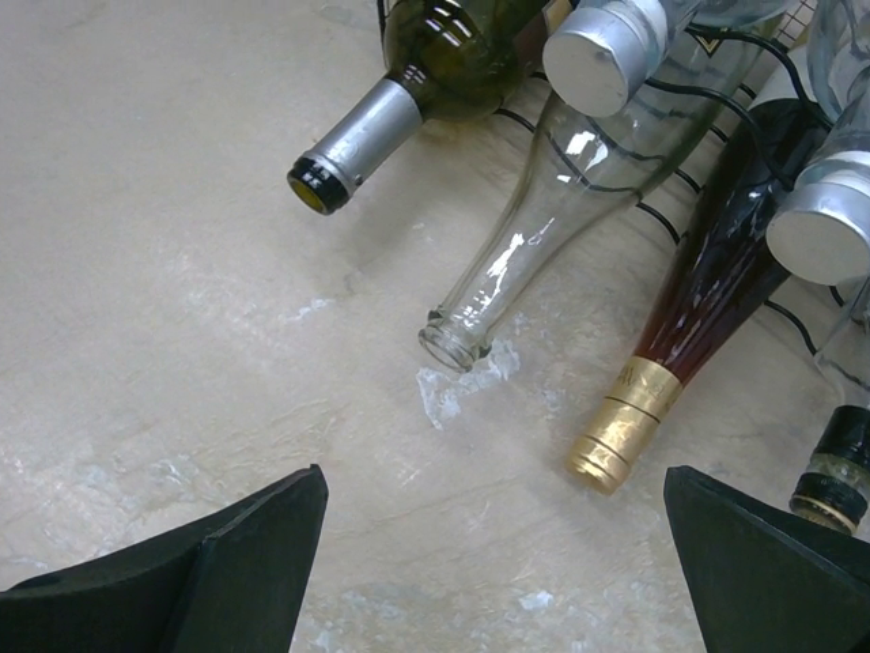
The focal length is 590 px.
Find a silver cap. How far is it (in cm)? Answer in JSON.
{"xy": [827, 231], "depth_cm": 17.7}
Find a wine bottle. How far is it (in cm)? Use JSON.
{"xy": [723, 278], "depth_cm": 28.8}
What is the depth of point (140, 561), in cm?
8.1
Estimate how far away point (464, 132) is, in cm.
35.4
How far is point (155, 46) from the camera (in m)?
0.34
